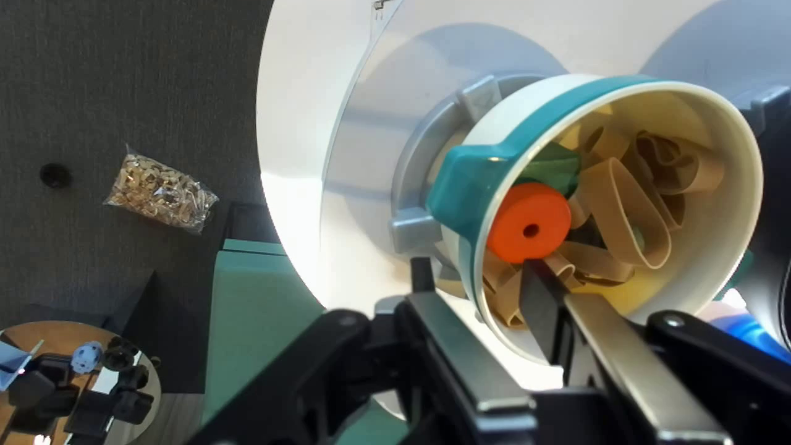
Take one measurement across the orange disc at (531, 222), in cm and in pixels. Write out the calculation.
Real size ≈ 3.5 cm
Endpoints: (512, 263), (549, 187)
Size in pixels = √((549 − 512)² + (263 − 187)²) = 85 px
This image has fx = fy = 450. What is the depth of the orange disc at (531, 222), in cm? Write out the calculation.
Depth = focal length × real size / size in pixels = 450 × 3.5 / 85 = 18.5 cm
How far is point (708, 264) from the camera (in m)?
0.196
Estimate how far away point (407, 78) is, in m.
0.215
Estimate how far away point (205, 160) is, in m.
1.335
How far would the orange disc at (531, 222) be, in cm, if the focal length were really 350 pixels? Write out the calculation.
Depth = focal length × real size / size in pixels = 350 × 3.5 / 85 = 14.4 cm
